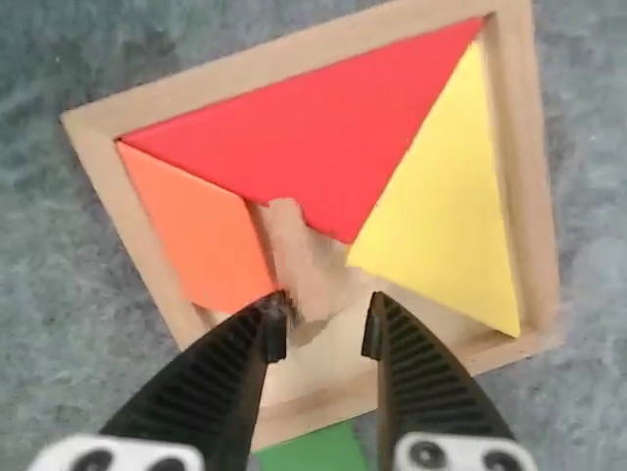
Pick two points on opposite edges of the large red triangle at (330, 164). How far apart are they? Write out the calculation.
Real size: about 4.8 cm
Endpoints: (300, 75), (355, 236)
Size in pixels = sqrt((355 - 300)^2 + (236 - 75)^2) = 170 px
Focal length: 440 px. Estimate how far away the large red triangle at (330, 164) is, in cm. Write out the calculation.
Depth = focal length * real size / size in pixels = 440 * 4.8 / 170 = 12.4 cm
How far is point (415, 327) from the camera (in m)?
0.110
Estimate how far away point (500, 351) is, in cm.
15.8
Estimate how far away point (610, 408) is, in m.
0.189
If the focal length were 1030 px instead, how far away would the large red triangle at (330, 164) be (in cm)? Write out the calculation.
Depth = focal length * real size / size in pixels = 1030 * 4.8 / 170 = 29.1 cm
